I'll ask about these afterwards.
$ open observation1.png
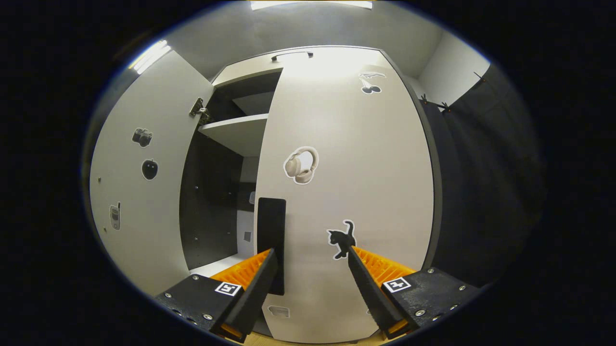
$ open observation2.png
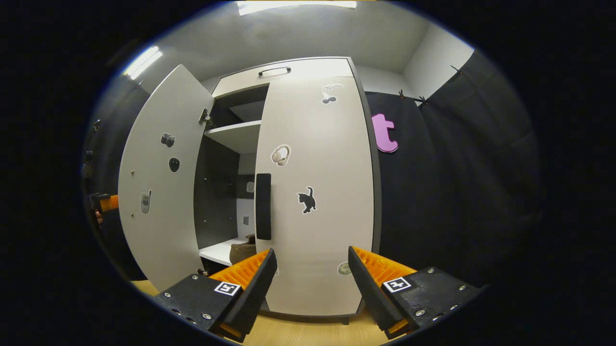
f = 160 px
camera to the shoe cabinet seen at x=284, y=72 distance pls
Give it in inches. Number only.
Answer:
15.9
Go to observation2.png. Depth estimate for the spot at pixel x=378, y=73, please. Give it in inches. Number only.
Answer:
55.3
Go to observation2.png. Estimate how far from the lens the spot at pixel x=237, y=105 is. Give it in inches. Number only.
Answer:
20.7
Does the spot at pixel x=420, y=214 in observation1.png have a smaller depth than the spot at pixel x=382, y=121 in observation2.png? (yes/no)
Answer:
yes
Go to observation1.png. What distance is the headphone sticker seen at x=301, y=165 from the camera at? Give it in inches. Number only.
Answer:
8.2
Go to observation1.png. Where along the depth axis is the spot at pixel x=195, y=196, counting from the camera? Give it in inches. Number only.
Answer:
13.4
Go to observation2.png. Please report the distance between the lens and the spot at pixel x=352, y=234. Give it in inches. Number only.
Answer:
11.4
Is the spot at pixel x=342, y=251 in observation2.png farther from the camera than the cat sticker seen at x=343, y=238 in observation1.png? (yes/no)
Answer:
yes
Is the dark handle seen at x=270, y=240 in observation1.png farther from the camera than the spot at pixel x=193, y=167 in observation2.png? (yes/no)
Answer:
no
